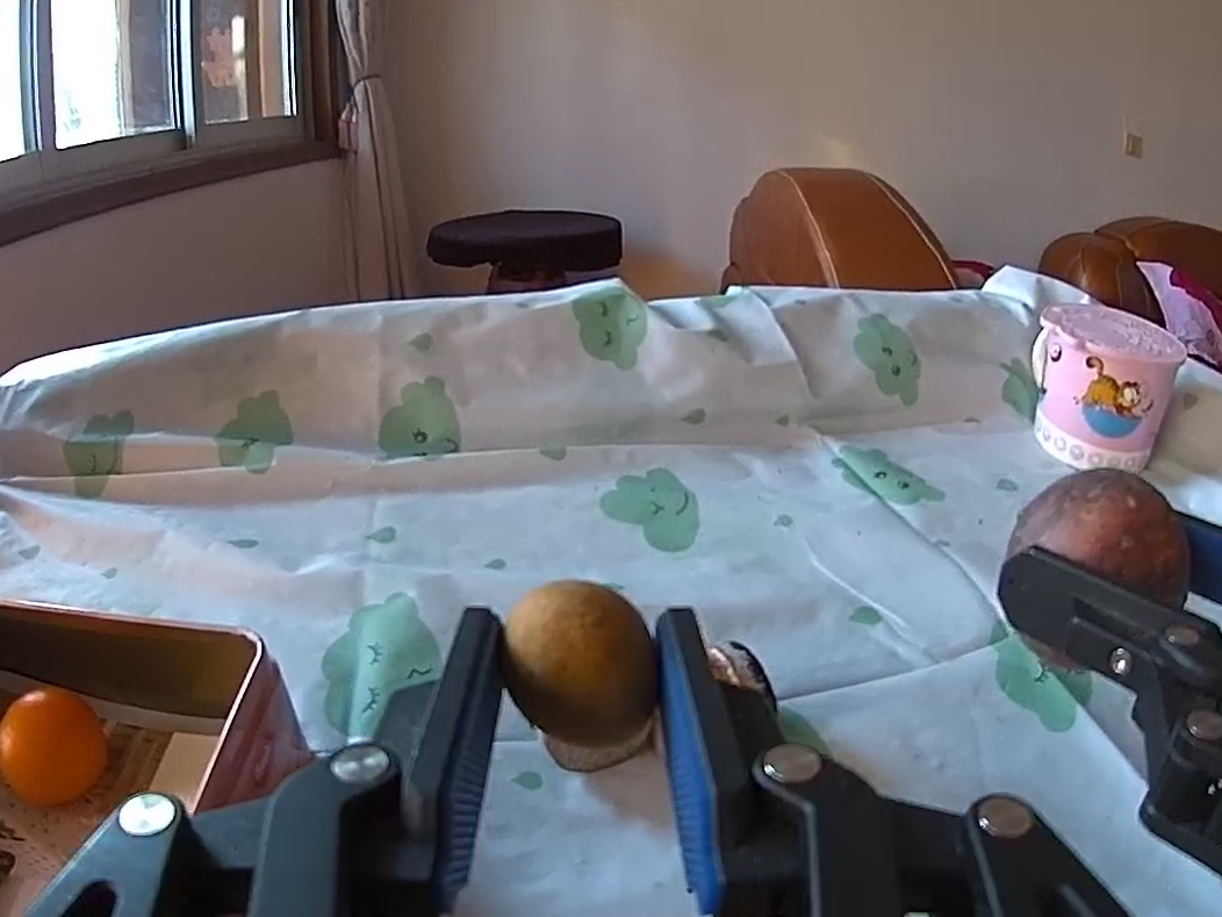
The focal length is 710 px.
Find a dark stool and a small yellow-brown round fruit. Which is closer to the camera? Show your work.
Dark stool: pixel (529, 251), depth: about 196.4 cm
Small yellow-brown round fruit: pixel (581, 654), depth: about 10.5 cm
Comparison: 10.5 < 196.4
Closer: small yellow-brown round fruit
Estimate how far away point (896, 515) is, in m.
0.308
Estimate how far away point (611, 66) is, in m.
2.187
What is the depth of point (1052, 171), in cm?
205.4
